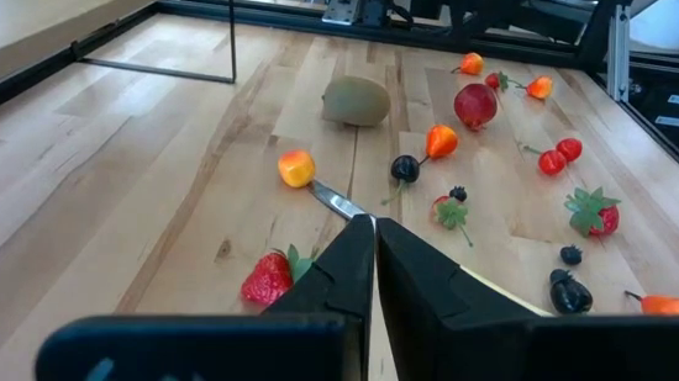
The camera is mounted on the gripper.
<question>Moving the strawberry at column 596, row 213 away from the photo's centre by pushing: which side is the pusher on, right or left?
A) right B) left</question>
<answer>B</answer>
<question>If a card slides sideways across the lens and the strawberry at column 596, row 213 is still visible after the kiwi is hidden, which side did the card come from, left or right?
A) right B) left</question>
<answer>B</answer>
